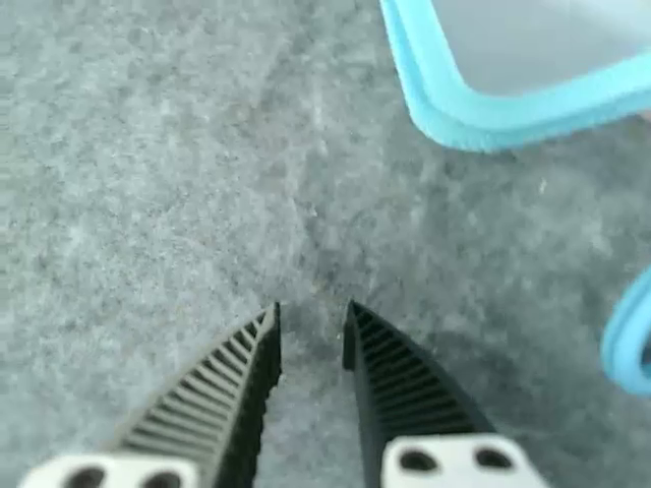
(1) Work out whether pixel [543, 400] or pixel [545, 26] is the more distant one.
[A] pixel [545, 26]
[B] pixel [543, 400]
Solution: [A] pixel [545, 26]
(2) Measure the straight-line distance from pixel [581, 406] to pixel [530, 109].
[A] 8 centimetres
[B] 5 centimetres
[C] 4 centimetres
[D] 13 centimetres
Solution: [A] 8 centimetres
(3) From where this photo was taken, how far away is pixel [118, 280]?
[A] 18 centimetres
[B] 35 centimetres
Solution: [A] 18 centimetres
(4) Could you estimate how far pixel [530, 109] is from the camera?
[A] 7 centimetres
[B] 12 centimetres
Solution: [B] 12 centimetres
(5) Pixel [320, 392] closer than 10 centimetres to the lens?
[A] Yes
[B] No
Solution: [B] No
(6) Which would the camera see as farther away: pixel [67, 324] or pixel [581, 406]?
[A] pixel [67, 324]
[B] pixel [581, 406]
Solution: [A] pixel [67, 324]
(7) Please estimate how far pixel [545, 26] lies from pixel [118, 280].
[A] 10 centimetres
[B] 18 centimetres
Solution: [B] 18 centimetres
